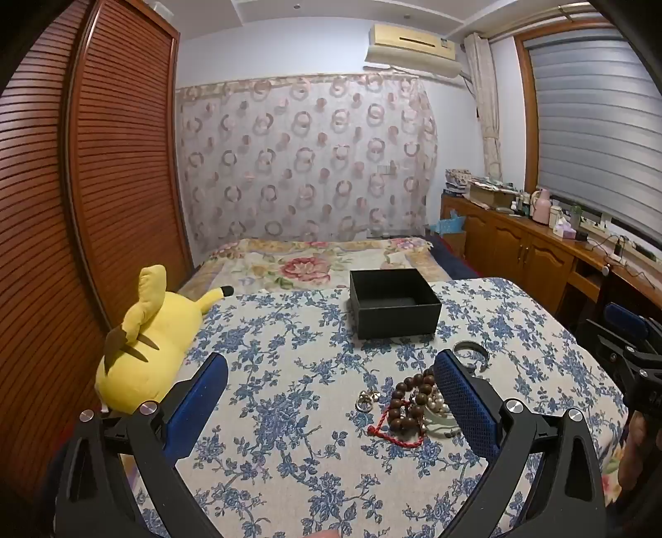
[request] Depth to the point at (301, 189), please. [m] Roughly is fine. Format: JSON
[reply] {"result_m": 2.08}
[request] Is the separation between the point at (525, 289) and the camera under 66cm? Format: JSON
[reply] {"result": false}
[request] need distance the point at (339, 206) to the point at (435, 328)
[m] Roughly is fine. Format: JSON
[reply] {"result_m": 1.96}
